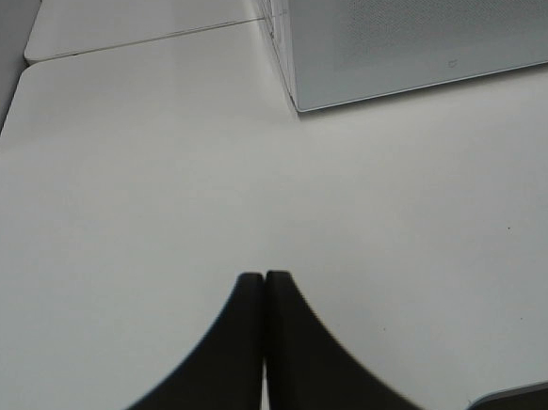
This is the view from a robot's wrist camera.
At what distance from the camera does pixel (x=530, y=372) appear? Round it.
~14 inches
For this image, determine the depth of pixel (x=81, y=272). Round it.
~17 inches
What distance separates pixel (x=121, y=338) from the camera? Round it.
~16 inches
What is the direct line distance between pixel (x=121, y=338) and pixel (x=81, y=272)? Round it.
~3 inches
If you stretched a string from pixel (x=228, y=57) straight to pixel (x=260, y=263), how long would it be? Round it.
~14 inches
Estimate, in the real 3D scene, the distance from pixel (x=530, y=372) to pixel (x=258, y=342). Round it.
~13 inches
